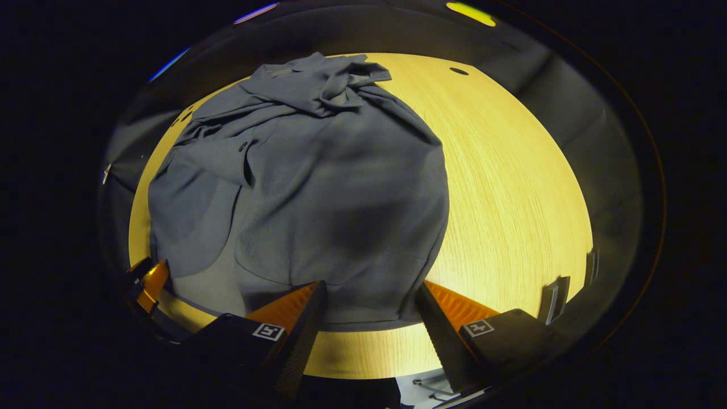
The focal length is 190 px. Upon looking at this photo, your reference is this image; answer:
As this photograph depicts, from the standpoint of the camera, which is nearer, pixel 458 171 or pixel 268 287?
pixel 268 287

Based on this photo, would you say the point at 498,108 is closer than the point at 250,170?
No

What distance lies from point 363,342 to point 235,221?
0.605ft

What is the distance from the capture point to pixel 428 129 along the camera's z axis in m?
0.178

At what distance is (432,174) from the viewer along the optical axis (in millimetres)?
163

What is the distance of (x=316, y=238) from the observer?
147 mm

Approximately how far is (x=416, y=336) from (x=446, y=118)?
0.964ft

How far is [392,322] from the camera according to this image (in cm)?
12.3

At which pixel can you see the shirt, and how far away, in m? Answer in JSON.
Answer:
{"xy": [317, 187], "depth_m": 0.162}

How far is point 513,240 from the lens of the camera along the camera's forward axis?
142 millimetres

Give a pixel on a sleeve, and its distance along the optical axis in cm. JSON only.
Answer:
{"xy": [226, 154], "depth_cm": 15.6}

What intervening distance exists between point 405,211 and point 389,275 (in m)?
0.061

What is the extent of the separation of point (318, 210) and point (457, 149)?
0.173 meters

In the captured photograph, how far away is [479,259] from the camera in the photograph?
13.9cm

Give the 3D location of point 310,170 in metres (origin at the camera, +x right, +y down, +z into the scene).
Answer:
(-0.053, -0.043, 0.168)

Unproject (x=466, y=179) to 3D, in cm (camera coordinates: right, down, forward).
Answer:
(10.8, -3.6, 17.0)

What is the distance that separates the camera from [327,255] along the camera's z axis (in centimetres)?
14.3

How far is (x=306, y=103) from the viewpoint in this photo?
19.4 cm

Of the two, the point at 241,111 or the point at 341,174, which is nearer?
the point at 341,174
